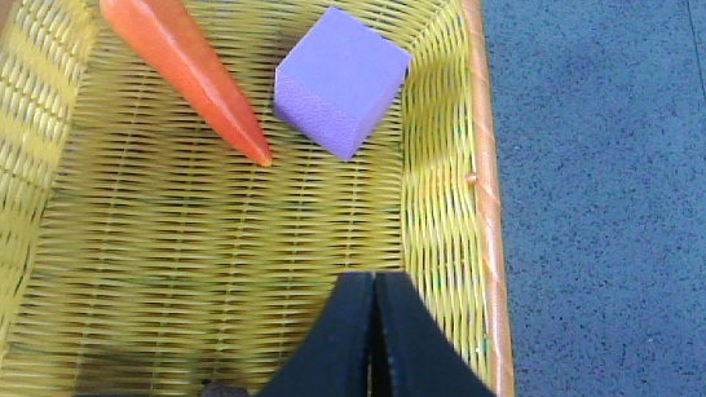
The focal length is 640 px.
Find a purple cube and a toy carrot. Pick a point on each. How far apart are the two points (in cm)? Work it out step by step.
Purple cube: pixel (339, 80), depth ≈ 37.2 cm
Toy carrot: pixel (140, 7), depth ≈ 36.4 cm
Difference across the image ≈ 12.0 cm
Depth difference = 37.2 − 36.4 = 0.8 cm
Distance = √(difference across the image² + depth difference²) = √(12.0² + 0.8²) = 12.0 cm
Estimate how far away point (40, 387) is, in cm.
32.9
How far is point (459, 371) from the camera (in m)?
0.080
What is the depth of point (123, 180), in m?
0.381
